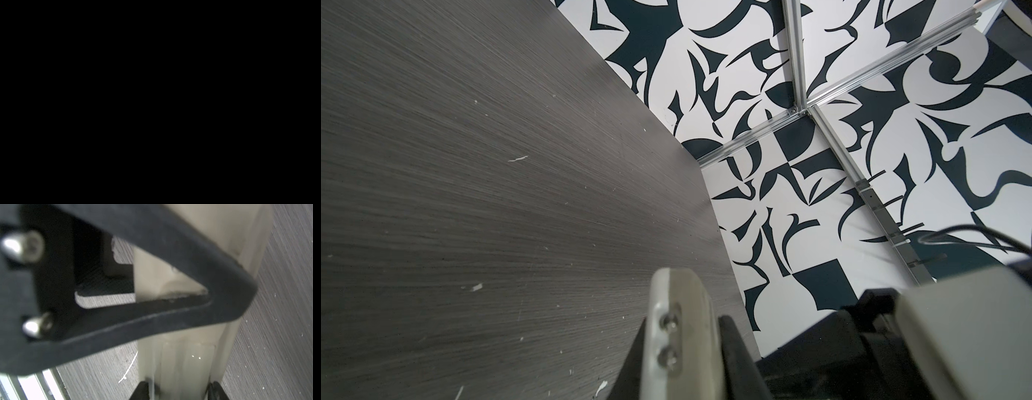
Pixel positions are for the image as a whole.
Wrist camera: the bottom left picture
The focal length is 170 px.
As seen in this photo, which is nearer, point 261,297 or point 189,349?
point 189,349

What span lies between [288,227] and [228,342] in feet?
0.71

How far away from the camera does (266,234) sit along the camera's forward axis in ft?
0.18

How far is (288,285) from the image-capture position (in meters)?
0.21

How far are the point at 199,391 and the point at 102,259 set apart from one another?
0.255 ft

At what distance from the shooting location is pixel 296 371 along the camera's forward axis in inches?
8.39

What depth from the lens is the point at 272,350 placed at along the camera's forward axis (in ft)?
0.70

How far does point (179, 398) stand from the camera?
91 millimetres

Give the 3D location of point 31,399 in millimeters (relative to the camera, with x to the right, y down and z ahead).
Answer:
(-154, 113, 250)

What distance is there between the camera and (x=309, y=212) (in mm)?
198

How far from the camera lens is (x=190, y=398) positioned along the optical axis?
0.09 meters

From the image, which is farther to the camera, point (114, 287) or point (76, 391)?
point (76, 391)

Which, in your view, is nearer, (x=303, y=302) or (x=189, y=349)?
(x=189, y=349)

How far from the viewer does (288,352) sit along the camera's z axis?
0.21m

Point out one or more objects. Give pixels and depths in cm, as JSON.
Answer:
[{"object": "remote control", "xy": [210, 222], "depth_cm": 5.1}]

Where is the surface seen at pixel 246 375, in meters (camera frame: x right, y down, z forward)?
(0.118, 0.089, 0.220)

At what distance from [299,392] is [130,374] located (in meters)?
0.23

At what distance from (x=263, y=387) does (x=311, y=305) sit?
119mm
